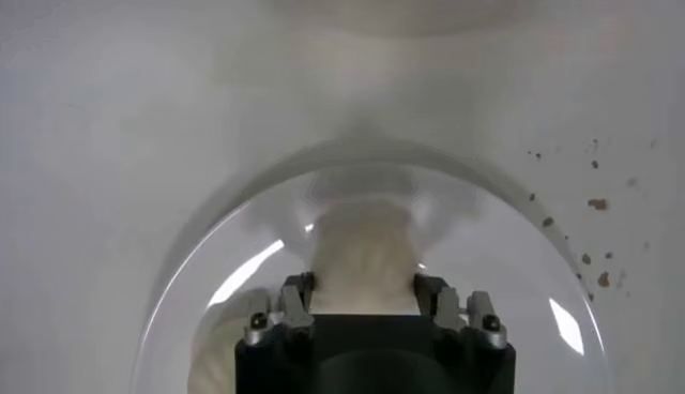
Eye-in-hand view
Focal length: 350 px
Q: Tell which is farther away: the point at (346, 168) or the point at (647, 44).
A: the point at (647, 44)
Q: Is the separation between the point at (23, 105) and the camera under 4.3 inches?
A: no
Q: At what distance from the camera does the point at (340, 54) appear?
A: 10.1 inches
Q: More than 20 inches between the camera and the point at (165, 104)?
A: no
